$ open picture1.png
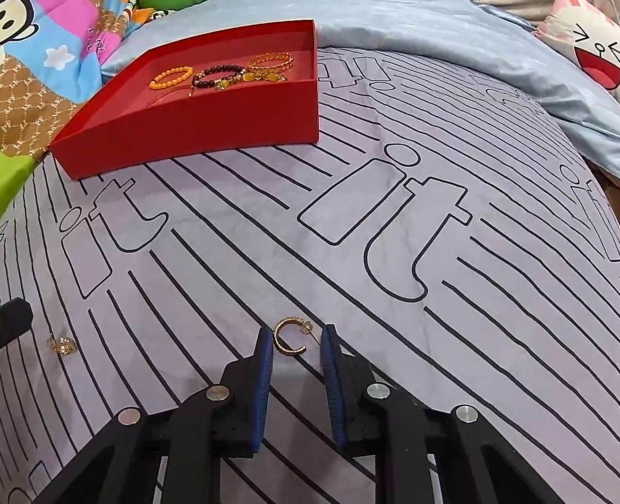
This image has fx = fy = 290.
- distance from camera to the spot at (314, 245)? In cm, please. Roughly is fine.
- ~15 cm
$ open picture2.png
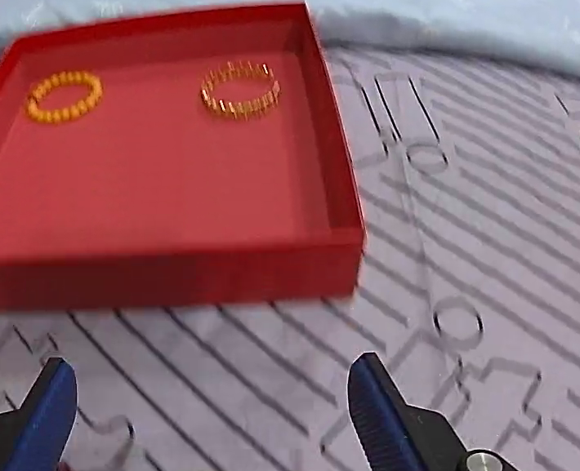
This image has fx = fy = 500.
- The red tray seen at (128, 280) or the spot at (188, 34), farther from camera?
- the spot at (188, 34)
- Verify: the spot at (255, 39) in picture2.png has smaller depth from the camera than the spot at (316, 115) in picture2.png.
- no
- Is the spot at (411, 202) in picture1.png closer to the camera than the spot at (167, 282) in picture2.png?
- yes
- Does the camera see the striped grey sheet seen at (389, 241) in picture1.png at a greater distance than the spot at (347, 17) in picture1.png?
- no
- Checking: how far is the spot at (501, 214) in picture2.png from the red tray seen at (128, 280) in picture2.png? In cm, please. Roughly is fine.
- ~21 cm
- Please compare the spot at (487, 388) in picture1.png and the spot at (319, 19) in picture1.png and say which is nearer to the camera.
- the spot at (487, 388) in picture1.png
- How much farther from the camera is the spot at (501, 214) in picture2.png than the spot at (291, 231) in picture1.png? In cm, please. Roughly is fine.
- 13 cm
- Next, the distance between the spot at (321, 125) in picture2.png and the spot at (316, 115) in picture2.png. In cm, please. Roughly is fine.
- ~2 cm
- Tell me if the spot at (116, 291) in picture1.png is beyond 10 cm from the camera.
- yes
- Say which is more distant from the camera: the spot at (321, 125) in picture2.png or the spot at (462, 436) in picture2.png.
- the spot at (321, 125) in picture2.png
